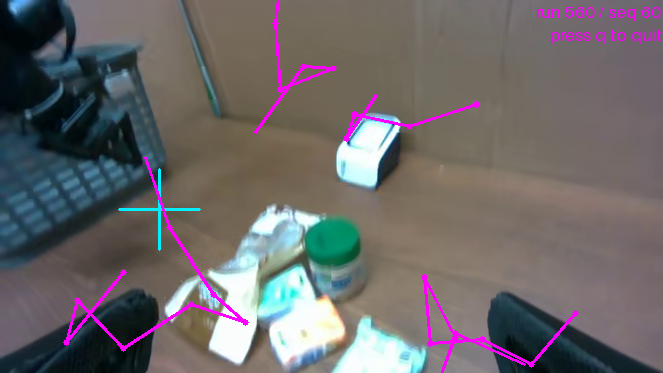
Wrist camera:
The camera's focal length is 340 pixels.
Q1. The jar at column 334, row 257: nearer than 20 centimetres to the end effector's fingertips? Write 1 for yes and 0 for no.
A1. 0

